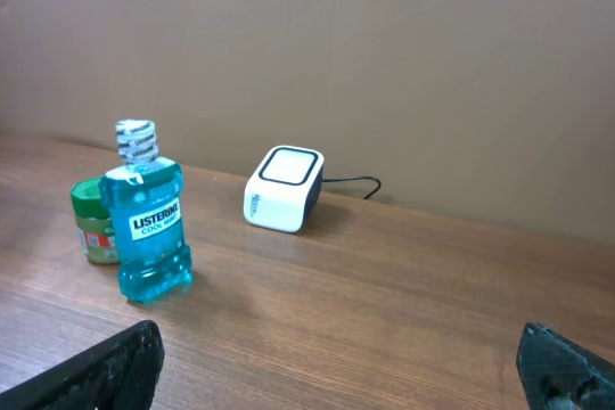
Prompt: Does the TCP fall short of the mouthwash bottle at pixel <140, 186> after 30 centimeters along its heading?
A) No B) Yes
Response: A)

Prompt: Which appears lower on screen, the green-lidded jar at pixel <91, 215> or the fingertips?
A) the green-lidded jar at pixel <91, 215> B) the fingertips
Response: B)

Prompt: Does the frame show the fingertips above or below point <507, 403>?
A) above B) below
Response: A)

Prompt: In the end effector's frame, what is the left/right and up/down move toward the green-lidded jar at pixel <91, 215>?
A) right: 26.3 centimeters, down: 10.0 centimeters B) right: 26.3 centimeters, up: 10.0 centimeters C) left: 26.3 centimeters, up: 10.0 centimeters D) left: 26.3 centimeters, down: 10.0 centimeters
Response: D)

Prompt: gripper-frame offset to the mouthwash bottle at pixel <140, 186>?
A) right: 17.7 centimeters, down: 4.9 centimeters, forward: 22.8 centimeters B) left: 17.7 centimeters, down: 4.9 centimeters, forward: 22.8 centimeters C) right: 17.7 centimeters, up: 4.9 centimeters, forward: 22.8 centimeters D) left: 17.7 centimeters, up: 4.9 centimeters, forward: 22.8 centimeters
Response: B)

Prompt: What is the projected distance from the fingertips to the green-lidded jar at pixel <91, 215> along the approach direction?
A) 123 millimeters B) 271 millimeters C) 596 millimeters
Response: B)

